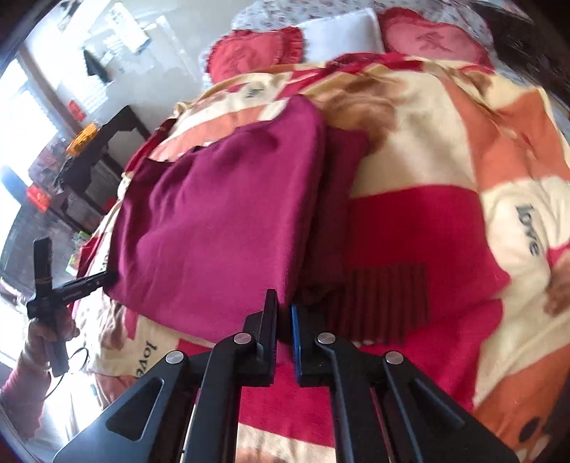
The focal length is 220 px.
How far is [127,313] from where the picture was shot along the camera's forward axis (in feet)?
0.780

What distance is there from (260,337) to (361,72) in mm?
337

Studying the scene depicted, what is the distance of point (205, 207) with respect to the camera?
0.234m

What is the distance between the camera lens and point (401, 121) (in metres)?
0.178

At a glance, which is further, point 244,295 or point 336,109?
point 336,109

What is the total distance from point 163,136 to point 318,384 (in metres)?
0.602

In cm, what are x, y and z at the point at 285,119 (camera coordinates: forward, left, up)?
(21.9, 0.1, 13.4)

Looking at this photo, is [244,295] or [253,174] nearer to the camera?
[244,295]

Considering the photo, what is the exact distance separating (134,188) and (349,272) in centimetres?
35.7

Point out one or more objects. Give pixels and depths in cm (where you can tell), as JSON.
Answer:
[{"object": "dark wooden table", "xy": [103, 142]}, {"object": "sweatshirt", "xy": [221, 221], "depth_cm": 21.2}]

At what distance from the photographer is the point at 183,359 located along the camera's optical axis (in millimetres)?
66

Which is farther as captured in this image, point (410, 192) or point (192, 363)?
point (410, 192)

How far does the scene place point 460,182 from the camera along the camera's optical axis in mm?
152

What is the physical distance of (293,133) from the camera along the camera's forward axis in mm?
208

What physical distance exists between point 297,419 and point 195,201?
0.810 ft

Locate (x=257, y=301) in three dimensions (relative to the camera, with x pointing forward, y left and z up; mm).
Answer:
(159, 22, -47)

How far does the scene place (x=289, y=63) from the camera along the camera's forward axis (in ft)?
1.751

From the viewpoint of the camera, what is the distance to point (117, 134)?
1417 mm
